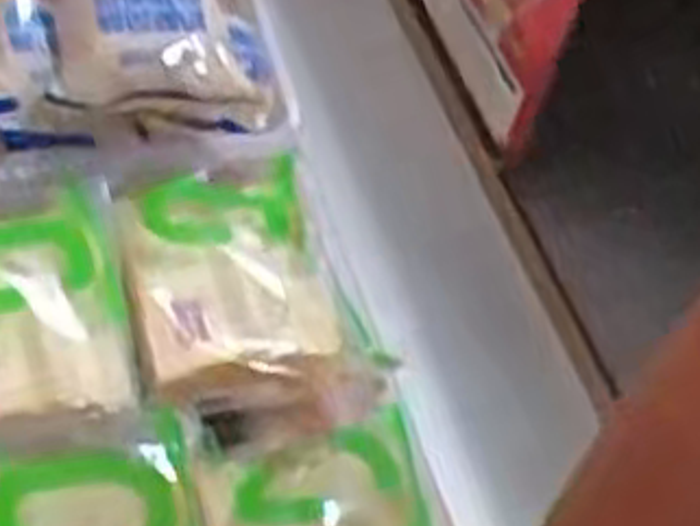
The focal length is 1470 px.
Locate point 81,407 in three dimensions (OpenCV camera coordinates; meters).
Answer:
(-0.103, 0.055, 0.558)

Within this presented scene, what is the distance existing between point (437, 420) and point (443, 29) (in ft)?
1.744

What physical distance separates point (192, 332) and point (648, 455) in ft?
0.728

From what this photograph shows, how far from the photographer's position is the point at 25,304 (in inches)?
22.71

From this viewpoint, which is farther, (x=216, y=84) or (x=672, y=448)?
(x=216, y=84)

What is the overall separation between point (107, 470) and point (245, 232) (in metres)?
0.126

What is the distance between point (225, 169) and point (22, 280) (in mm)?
110

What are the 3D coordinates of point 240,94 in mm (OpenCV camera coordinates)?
(-48, -73, 653)

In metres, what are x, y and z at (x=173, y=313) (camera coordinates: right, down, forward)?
(-0.070, 0.020, 0.582)

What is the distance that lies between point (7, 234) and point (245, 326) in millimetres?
105

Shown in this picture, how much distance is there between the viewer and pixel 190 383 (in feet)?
1.889

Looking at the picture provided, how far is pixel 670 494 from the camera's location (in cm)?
40.2

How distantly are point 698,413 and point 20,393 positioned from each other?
267mm

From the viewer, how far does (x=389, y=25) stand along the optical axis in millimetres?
1954

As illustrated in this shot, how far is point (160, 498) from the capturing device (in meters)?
0.527

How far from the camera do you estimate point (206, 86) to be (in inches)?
25.24

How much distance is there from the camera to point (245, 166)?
65.2cm

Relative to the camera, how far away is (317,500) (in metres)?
0.533

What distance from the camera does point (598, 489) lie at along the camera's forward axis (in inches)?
16.09
